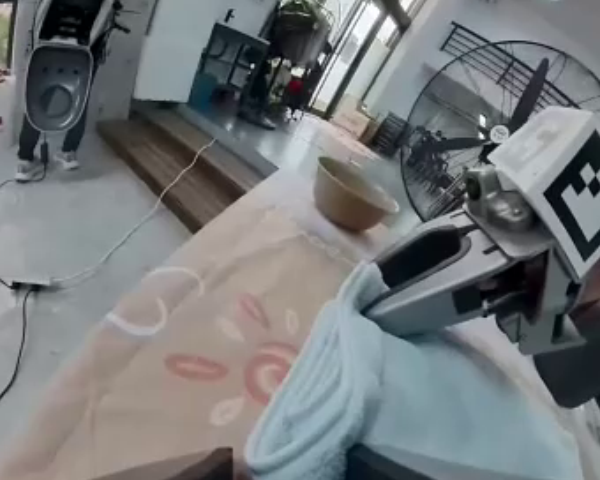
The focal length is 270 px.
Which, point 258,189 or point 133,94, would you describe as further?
point 133,94

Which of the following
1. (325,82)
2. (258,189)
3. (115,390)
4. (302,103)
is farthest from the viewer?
(325,82)

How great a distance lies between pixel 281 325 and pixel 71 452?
0.424 feet

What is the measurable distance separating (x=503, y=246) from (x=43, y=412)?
0.793ft

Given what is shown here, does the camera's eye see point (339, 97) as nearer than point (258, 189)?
No

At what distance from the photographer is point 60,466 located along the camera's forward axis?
52 mm

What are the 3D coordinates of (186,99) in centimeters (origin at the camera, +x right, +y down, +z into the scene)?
(-100.8, -134.0, 234.9)

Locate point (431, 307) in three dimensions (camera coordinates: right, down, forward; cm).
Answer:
(8.4, 3.9, 15.6)

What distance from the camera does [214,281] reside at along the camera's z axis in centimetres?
16.5

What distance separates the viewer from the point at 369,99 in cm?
558.0

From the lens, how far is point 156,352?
110mm

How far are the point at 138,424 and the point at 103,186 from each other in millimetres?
1763

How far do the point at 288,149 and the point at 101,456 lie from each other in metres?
2.553

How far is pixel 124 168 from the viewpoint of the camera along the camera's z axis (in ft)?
5.323

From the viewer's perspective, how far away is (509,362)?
0.289 m

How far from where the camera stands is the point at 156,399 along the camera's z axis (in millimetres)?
91

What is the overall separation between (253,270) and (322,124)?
4.997 metres

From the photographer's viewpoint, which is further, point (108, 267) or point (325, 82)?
point (325, 82)

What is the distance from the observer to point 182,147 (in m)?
1.822

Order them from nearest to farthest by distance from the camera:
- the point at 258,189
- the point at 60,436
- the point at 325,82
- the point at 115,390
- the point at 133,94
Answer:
the point at 60,436 → the point at 115,390 → the point at 258,189 → the point at 133,94 → the point at 325,82

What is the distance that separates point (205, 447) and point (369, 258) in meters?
0.256

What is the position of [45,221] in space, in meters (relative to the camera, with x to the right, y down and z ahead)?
(-1.223, -0.174, 1.023)

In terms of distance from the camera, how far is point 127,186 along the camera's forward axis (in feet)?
4.886
